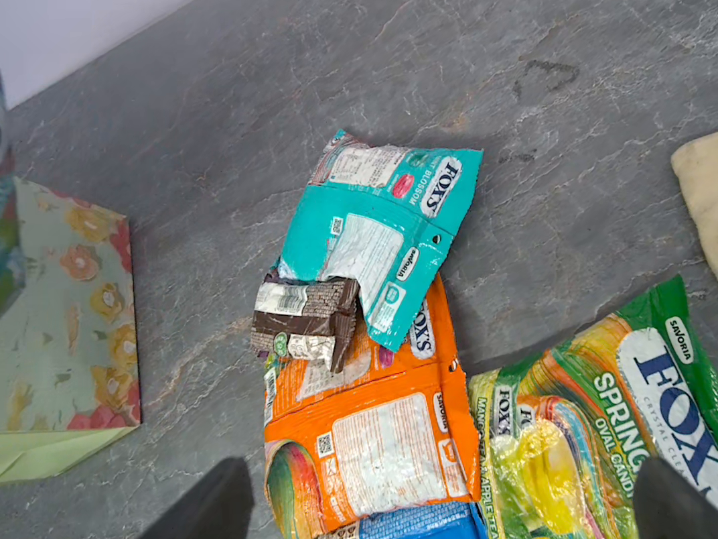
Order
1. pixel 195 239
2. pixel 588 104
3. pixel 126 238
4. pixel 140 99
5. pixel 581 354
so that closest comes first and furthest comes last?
pixel 581 354, pixel 588 104, pixel 195 239, pixel 126 238, pixel 140 99

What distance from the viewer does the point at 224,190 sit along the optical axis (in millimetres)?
469

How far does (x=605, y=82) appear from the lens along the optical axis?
0.29 m

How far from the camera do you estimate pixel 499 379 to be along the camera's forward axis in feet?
0.86

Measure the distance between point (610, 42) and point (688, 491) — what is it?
12.40 inches

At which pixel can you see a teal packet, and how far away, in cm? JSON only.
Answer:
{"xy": [382, 228], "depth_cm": 29.0}

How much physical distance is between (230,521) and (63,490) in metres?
0.47

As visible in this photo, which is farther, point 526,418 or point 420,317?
point 420,317

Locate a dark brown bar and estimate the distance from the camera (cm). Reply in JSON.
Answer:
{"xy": [305, 318], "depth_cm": 32.0}

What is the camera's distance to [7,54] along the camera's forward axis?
71.0 cm

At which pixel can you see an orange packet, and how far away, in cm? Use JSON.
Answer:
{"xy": [376, 437], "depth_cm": 28.2}

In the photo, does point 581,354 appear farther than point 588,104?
No

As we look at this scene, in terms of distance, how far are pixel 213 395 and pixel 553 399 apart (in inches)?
11.15

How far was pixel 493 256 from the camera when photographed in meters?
0.30

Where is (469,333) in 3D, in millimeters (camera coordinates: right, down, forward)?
(77, 40, 304)

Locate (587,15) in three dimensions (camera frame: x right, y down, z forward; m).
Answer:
(0.174, -0.181, 0.304)

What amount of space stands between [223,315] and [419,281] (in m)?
0.21

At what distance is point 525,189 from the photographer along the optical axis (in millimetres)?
302

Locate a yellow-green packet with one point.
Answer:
[625, 466]

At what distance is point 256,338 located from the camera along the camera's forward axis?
362 millimetres

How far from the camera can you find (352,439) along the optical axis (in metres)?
0.29
